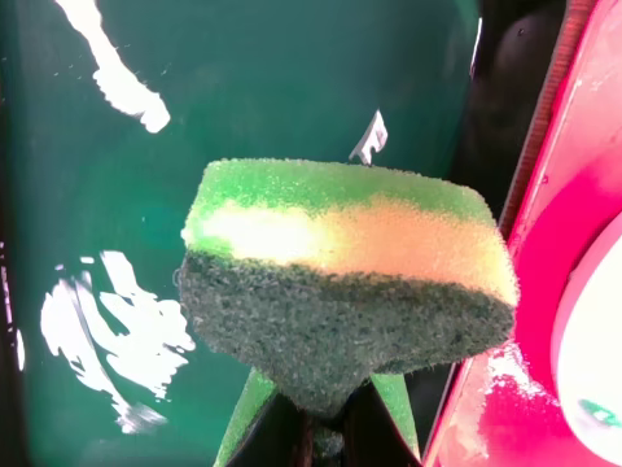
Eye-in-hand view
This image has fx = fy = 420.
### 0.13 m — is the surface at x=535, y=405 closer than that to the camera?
no

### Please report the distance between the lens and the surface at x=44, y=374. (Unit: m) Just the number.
0.195

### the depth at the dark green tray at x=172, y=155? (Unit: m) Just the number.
0.162

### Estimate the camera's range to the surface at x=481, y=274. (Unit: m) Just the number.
0.063

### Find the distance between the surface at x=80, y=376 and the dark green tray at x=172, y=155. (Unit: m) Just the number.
0.114

